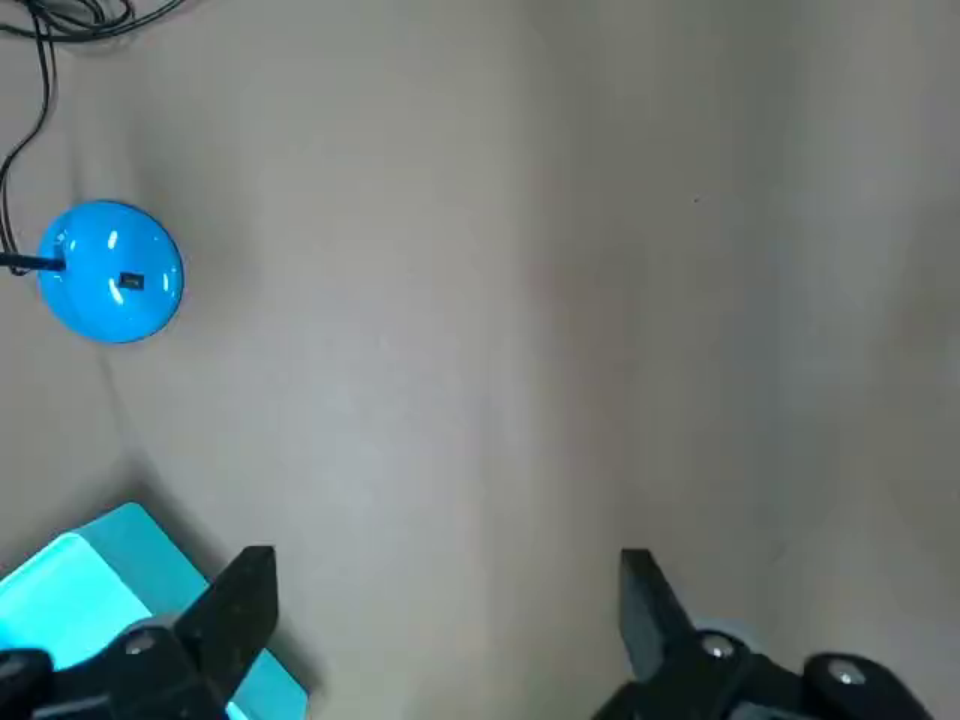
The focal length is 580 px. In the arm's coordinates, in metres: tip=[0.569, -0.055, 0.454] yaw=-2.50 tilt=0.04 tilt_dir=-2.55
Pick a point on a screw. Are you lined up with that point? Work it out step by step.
Screw: pixel (845, 671)
Going straight down, the gripper lands at: (463, 360)
Gap right in the picture ≈ 0.063 m
Gap up in the picture ≈ 0.013 m (as if seen from straight overhead; perspective puts the point's pixel below the landing spot)
Picture right, in the arm's axes = (cos(yaw), sin(yaw)) = (cos(-2.50), sin(-2.50)) = (-0.801, -0.598)
Picture up, in the arm's axes = (-sin(yaw), cos(yaw)) = (0.598, -0.801)
Move = gap right × picture right + gap up × picture up = 0.063 × (-0.801, -0.598) + 0.013 × (0.598, -0.801) = (-0.043, -0.048) m
New position = tip + move = (0.569, -0.055) + (-0.043, -0.048) = (0.526, -0.103) m
Distance to move = √((-0.043)² + (-0.048)²) = 0.064 m
Lined up (within 0.02 m)? 0.064 ≥ 0.02, so no
